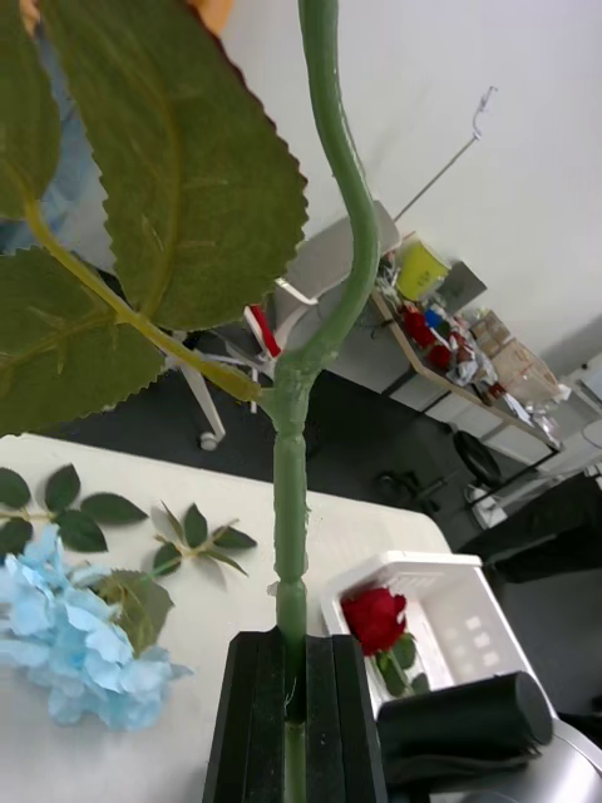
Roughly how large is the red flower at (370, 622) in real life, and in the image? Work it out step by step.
Actual size ≈ 6.7 cm
Opposite edges: (351, 630), (404, 609)
Apparent size = √((404 − 351)² + (630 − 609)²) = 57 px
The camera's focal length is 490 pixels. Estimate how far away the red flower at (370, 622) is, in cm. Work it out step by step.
Depth = focal length × actual size / apparent size = 490 × 6.7 / 57 = 57.6 cm
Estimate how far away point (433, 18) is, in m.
1.677
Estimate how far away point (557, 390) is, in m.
2.800
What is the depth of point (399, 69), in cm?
177.3
